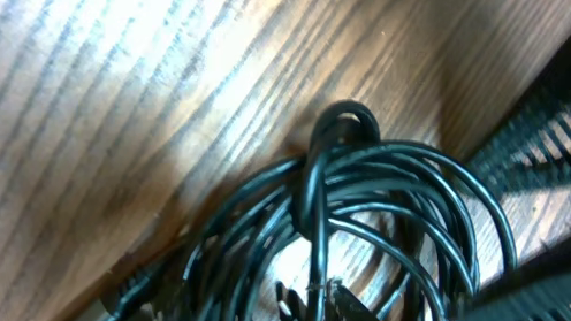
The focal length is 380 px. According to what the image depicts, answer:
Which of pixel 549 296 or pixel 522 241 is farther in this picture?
pixel 522 241

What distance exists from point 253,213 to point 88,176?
0.054 m

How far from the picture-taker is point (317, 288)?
11.3 cm

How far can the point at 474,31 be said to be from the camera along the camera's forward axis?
0.164m

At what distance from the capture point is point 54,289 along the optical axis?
0.377 feet

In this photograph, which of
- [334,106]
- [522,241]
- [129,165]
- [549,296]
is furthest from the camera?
[522,241]

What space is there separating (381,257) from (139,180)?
104 millimetres

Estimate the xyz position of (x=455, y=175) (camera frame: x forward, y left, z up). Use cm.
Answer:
(15.0, -6.6, -0.6)

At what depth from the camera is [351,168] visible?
13.3cm

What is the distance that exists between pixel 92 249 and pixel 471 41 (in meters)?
0.169

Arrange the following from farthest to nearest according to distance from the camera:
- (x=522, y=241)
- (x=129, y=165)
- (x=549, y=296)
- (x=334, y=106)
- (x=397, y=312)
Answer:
(x=522, y=241) > (x=397, y=312) > (x=334, y=106) > (x=129, y=165) > (x=549, y=296)

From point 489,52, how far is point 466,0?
25 millimetres

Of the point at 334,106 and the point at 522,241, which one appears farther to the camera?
the point at 522,241

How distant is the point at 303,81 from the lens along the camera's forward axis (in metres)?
0.138

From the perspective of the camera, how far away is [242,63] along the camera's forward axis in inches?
5.07

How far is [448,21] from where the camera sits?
0.158 metres

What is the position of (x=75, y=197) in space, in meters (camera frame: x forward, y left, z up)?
(0.114, 0.067, -0.012)

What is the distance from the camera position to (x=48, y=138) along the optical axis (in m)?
0.109

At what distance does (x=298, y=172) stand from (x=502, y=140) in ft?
0.273

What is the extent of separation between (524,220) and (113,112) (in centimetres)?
19.4

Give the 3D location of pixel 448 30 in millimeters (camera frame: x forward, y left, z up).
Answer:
(159, -67, 54)

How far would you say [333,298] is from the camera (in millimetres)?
86

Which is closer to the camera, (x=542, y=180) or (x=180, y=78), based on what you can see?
(x=180, y=78)
